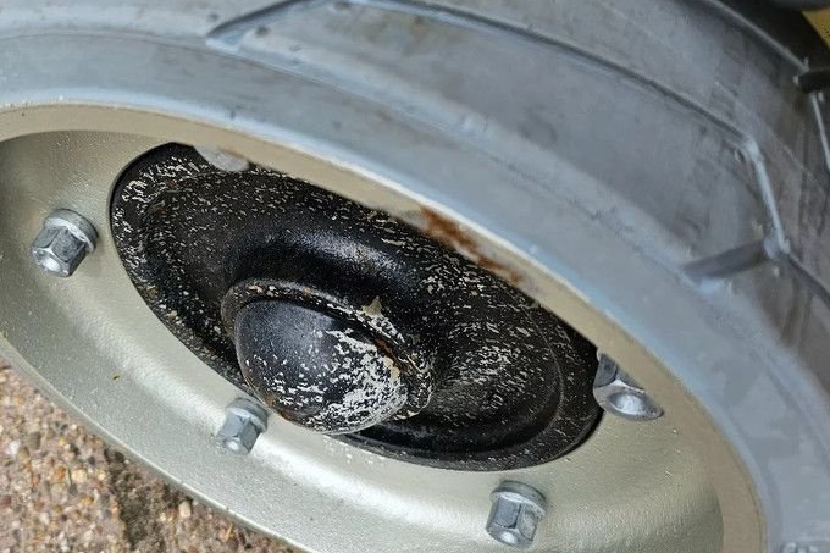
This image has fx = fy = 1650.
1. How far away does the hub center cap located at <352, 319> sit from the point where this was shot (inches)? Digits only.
20.0
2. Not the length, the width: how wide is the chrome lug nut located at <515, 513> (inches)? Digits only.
0.8
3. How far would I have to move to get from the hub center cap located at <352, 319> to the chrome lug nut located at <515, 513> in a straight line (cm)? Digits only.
10.4
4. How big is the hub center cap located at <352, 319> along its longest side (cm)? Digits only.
16.4
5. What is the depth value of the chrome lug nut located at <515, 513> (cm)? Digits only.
56.3
